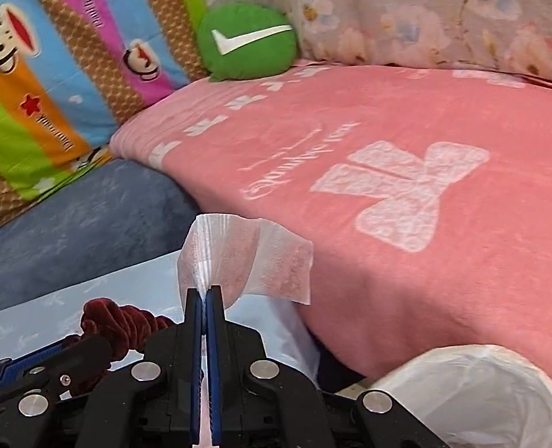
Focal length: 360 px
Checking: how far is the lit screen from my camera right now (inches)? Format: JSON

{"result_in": null}

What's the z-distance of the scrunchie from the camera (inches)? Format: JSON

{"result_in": 6.9}

